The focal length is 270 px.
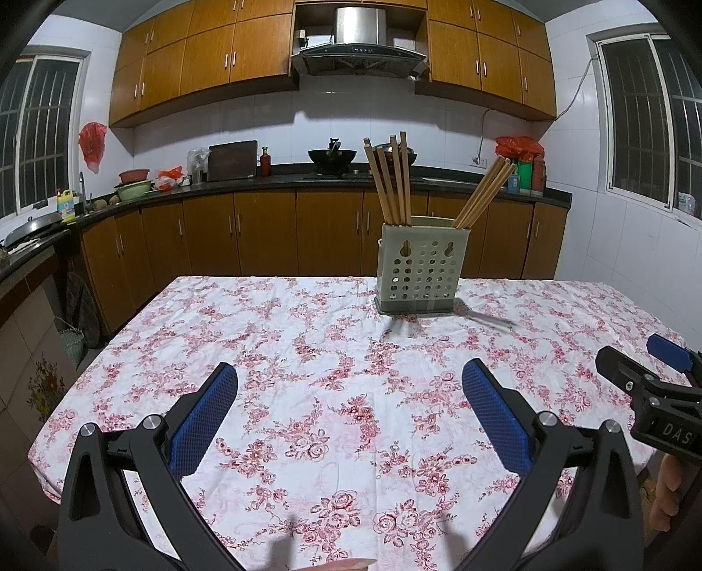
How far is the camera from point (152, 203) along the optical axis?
4.513ft

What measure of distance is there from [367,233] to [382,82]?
123.0cm

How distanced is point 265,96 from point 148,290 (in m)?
1.670

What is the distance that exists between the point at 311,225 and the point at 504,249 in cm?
125.2

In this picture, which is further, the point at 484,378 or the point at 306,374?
the point at 306,374

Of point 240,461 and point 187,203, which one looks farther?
point 187,203

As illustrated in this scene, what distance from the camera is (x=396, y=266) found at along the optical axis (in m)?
0.382

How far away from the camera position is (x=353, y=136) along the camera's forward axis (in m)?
1.784

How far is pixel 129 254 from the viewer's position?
1.300 meters

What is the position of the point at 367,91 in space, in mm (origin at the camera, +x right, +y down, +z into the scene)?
(131, -1436, 1638)

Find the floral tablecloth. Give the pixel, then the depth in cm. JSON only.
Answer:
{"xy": [333, 395], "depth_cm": 26.5}

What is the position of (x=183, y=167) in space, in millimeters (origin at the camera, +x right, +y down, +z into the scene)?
(-1386, -977, 1788)

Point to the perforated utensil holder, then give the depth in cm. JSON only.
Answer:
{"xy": [418, 272], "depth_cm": 39.1}

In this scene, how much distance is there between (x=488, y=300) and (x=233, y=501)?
1.623 ft

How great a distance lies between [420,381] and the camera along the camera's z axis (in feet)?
0.930

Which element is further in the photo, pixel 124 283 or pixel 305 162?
pixel 305 162

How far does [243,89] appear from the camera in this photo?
1.441 meters

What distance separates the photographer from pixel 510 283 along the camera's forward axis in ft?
1.788

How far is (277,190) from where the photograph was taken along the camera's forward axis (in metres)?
1.406
